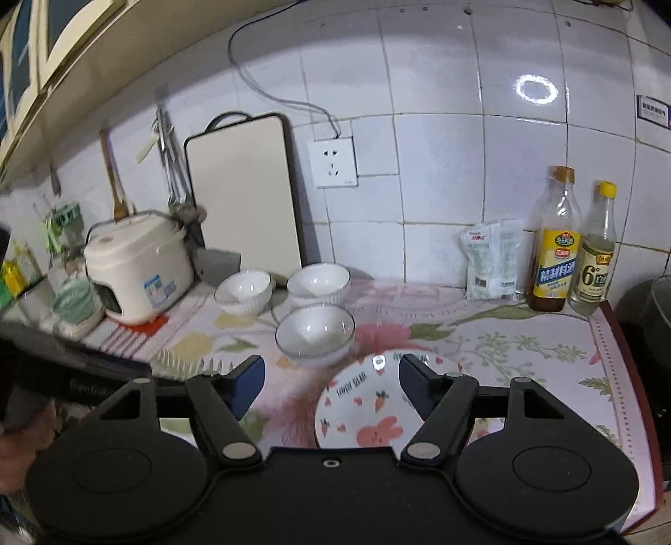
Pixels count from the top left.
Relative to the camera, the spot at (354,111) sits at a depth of 47.7 centimeters.
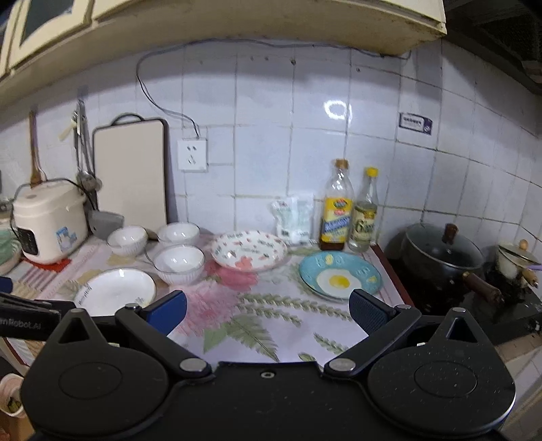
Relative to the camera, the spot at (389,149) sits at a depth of 63.3 centimeters.
